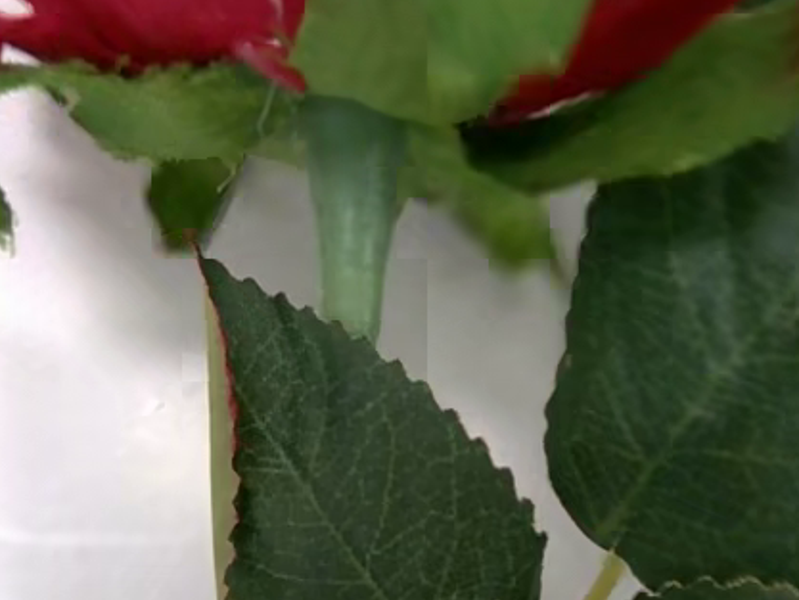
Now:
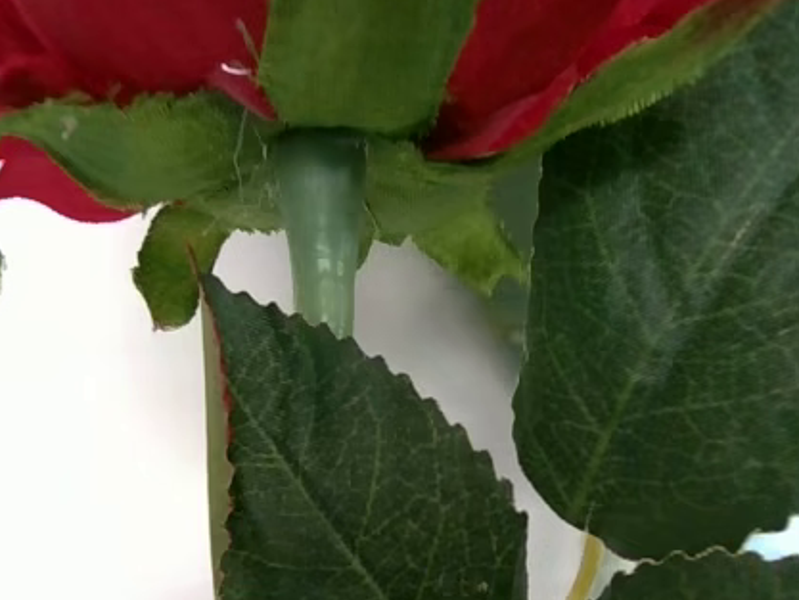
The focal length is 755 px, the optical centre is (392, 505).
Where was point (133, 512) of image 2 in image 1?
[168, 515]
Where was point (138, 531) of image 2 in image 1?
[165, 550]
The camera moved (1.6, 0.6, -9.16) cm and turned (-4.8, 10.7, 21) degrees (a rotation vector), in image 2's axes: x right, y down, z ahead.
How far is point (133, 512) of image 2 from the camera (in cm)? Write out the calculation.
Match in image 1: (168, 515)
Lens distortion: small
Without the rotation = (168, 515) rotated by (4.8, -10.7, -21) degrees = (16, 564)
Parallax in x = 16 - 133 = -117 px
Pixels from centre = 16 - 392 = -376 px
Depth = (focal length · move right - pixels from centre · move ahead) / parallax = (755 · 1.6 - (-376) · (-9.16)) / (-117) = (1208 - 3444.16) / (-117) = -2236.16 / (-117) = 19.1 cm
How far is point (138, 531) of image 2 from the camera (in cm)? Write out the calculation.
Match in image 1: (165, 550)
Lens distortion: small
Without the rotation = (165, 550) rotated by (4.8, -10.7, -21) degrees = (28, 599)
Parallax in x = 28 - 138 = -110 px
Pixels from centre = 28 - 392 = -364 px
Depth = (focal length · move right - pixels from centre · move ahead) / parallax = (755 · 1.6 - (-364) · (-9.16)) / (-110) = (1208 - 3334.24) / (-110) = -2126.24 / (-110) = 19.3 cm
